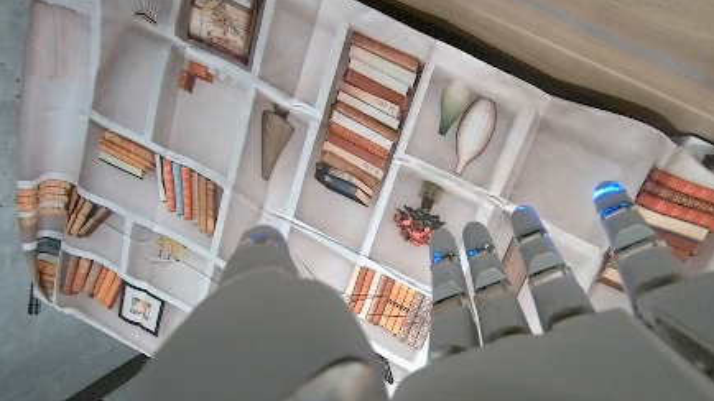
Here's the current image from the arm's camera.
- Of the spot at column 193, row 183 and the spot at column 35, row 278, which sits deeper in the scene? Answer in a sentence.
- The spot at column 35, row 278 is the farther one.
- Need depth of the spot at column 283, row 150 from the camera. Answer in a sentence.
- It's about 74.9cm away.
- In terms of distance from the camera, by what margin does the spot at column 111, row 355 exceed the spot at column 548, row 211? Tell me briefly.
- 105.2cm farther.
